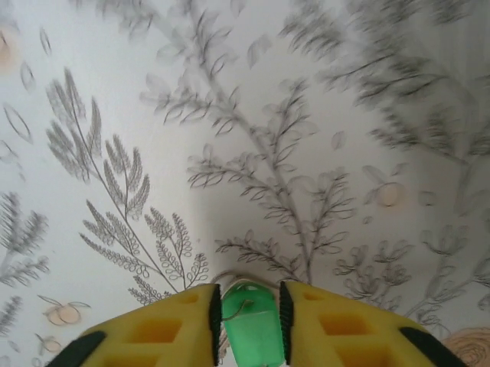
I need the distance from the fingertips to the green key near <251, 325>. Tell me briefly.
=> 3.2cm.
